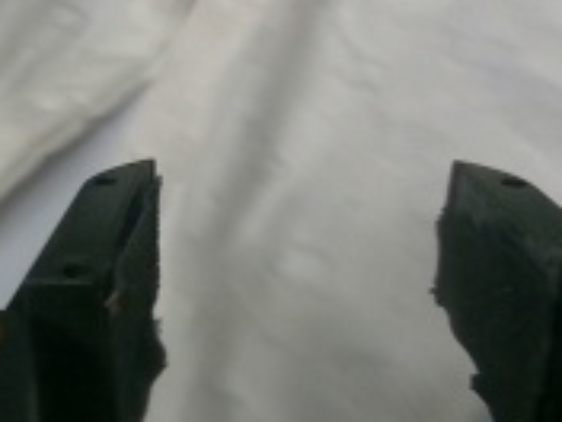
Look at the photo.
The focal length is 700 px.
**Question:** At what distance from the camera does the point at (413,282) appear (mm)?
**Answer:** 169 millimetres.

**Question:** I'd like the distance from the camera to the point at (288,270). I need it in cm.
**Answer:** 17.7 centimetres.

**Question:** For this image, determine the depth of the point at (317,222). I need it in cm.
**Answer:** 18.4 centimetres.

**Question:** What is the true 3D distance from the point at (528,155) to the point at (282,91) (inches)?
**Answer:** 2.9 inches.

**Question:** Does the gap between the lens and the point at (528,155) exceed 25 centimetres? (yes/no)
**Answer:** No.

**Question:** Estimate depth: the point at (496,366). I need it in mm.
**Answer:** 88 millimetres.

